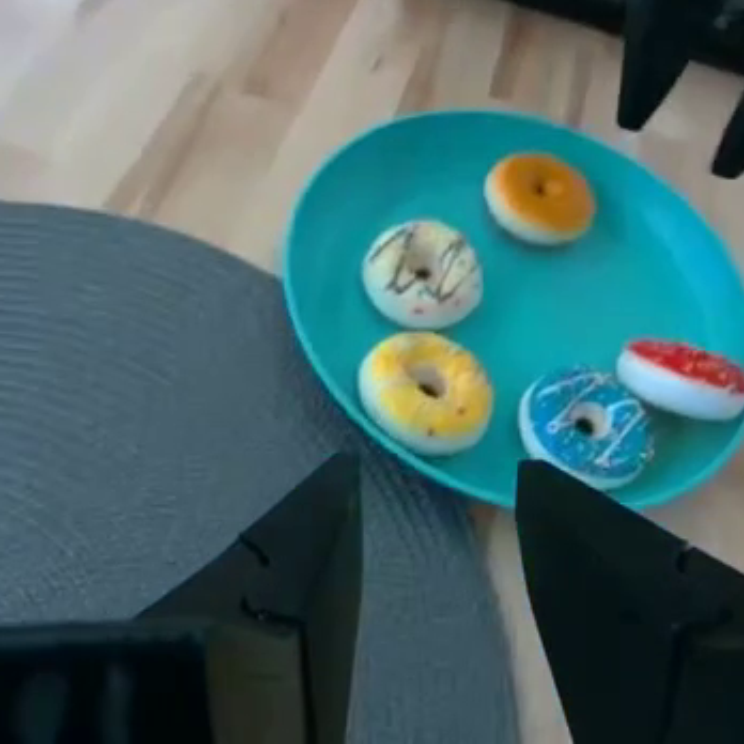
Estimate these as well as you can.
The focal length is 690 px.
<question>Is the teal plate located at <670, 255> located on the left relative to the gripper in this image? Return a boolean.</question>
<answer>False</answer>
<question>What's the approach-axis offset to the teal plate located at <670, 255> from the fingertips?</question>
<answer>Around 22.3 cm</answer>
